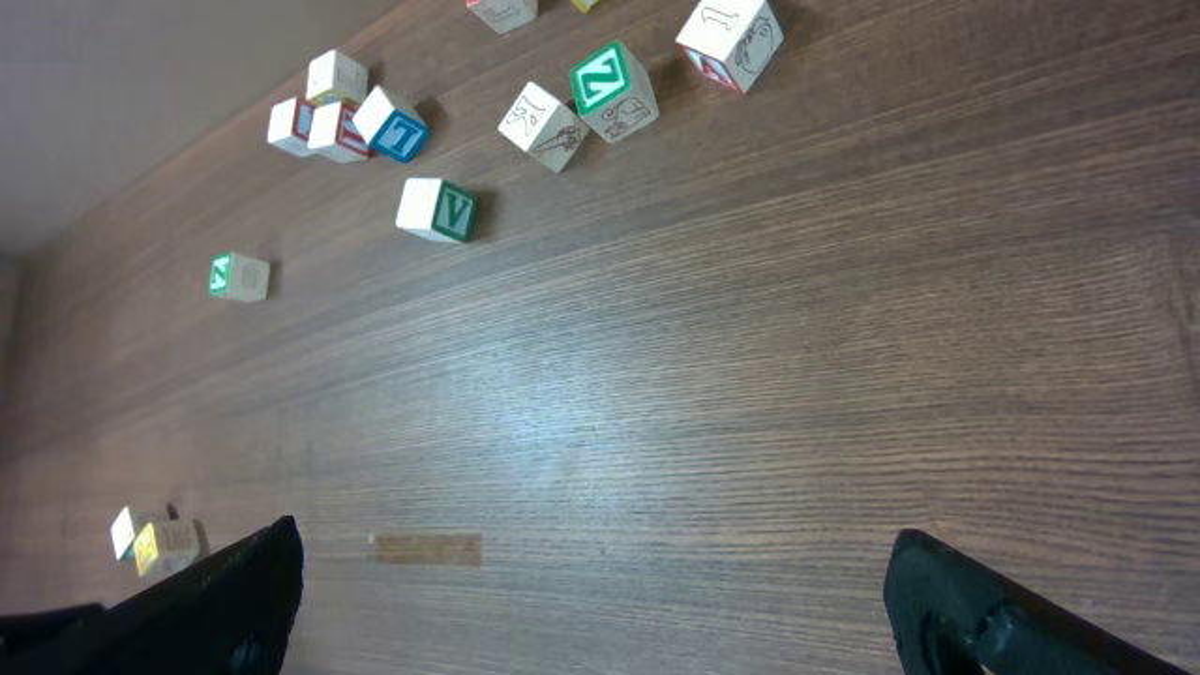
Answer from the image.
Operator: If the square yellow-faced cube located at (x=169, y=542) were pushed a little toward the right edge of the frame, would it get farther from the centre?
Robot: no
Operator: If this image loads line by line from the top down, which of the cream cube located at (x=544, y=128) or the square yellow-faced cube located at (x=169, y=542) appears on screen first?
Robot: the cream cube
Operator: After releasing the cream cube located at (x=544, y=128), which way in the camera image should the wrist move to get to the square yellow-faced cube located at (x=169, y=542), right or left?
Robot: left
